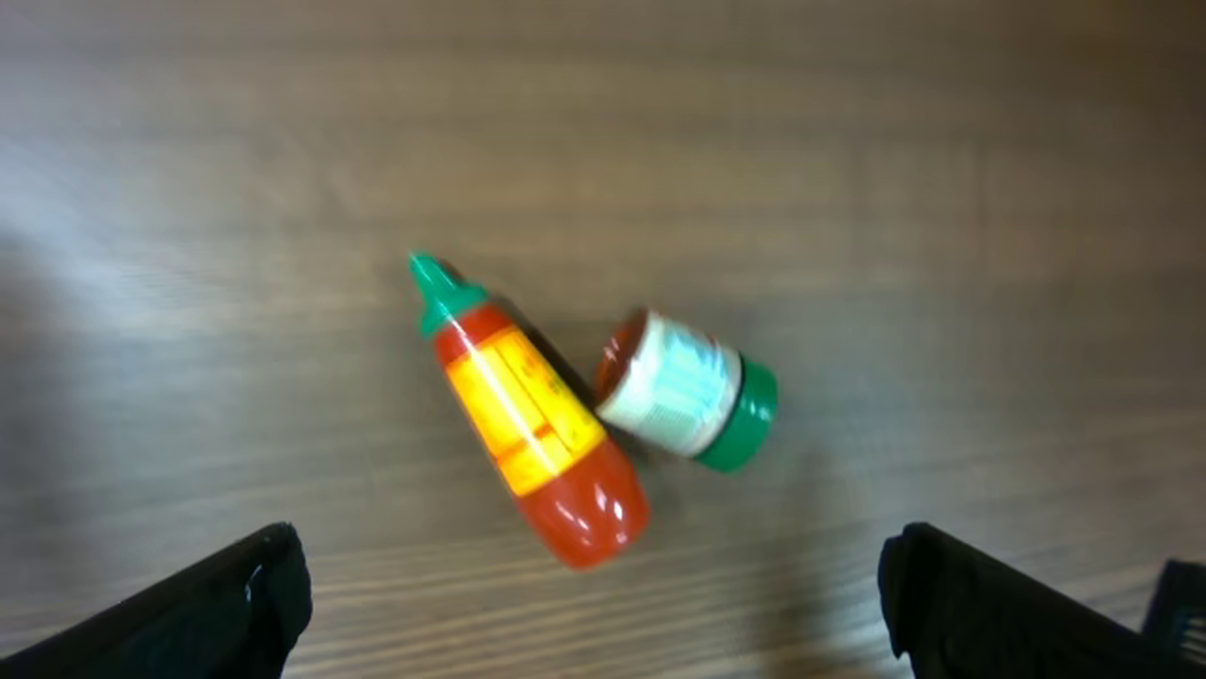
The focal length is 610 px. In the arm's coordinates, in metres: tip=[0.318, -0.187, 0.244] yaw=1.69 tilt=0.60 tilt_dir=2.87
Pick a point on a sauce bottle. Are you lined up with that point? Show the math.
Sauce bottle: pixel (526, 415)
Where the gripper would land if lowered straight down: (492, 446)
Offset right in the image ≈ 0.016 m
Offset up in the image ≈ 0.015 m
Image right, in the arm's axes = (cos(yaw), sin(yaw)) = (cos(1.69), sin(1.69)) = (-0.119, 0.993)
Image up, in the arm's axes = (-sin(yaw), cos(yaw)) = (-0.993, -0.119)
Move = offset right * image right + offset up * image up = 0.016 * (-0.119, 0.993) + 0.015 * (-0.993, -0.119) = (-0.017, 0.014) m
Target = tip + move = (0.318, -0.187) + (-0.017, 0.014) = (0.301, -0.173) m
Distance to move = sqrt((-0.017)^2 + 0.014^2) = 0.022 m
Lined up (within 0.02 m)? 0.022 >= 0.02, so no
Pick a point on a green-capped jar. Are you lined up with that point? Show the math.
Green-capped jar: pixel (690, 391)
Where the gripper would land if lowered straight down: (492, 446)
Offset right in the image ≈ 0.096 m
Offset up in the image ≈ 0.029 m
Image right, in the arm's axes = (cos(yaw), sin(yaw)) = (cos(1.69), sin(1.69)) = (-0.119, 0.993)
Image up, in the arm's axes = (-sin(yaw), cos(yaw)) = (-0.993, -0.119)
Move = offset right * image right + offset up * image up = 0.096 * (-0.119, 0.993) + 0.029 * (-0.993, -0.119) = (-0.040, 0.092) m
Target = tip + move = (0.318, -0.187) + (-0.040, 0.092) = (0.278, -0.095) m
Distance to move = sqrt((-0.040)^2 + 0.092^2) = 0.100 m
Lined up (within 0.02 m)? 0.100 >= 0.02, so no
